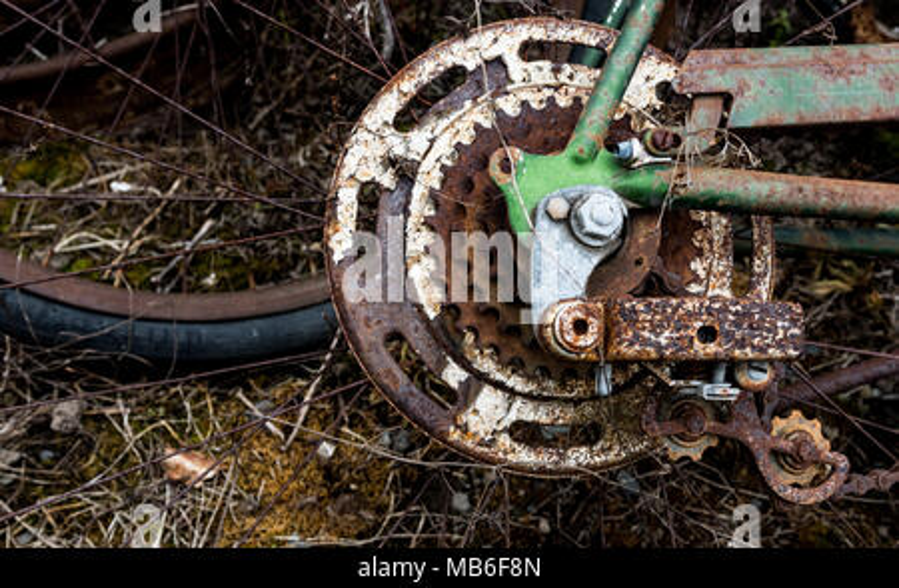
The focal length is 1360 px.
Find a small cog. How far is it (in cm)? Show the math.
Pixel: (796, 433)
Edges: (796, 411), (802, 485)
Apparent span = sqrt((802 - 796)^2 + (485 - 411)^2) = 74 px
Physical span ≈ 3.2 cm
Distance from the camera = focal length * physical span / apparent span = 1360 * 3.2 / 74 = 58.8 cm
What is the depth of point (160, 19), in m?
0.762
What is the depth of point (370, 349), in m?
0.586
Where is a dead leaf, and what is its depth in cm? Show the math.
Pixel: (188, 467)
Edges: (162, 463), (216, 471)
Apparent span = sqrt((216 - 162)^2 + (471 - 463)^2) = 55 px
Physical span ≈ 2.8 cm
Distance from the camera = focal length * physical span / apparent span = 1360 * 2.8 / 55 = 69.2 cm
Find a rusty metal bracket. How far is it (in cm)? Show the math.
Pixel: (674, 329)
Edges: (540, 331), (802, 331)
Apparent span = 802 - 540 = 262 px
Physical span ≈ 10.3 cm
Distance from the camera = focal length * physical span / apparent span = 1360 * 10.3 / 262 = 53.5 cm
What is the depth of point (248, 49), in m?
0.783
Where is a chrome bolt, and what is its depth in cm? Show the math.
Pixel: (598, 217)
Edges: (584, 243), (614, 193)
Apparent span = sqrt((614 - 584)^2 + (243 - 193)^2) = 58 px
Physical span ≈ 2.4 cm
Distance from the camera = focal length * physical span / apparent span = 1360 * 2.4 / 58 = 56.3 cm
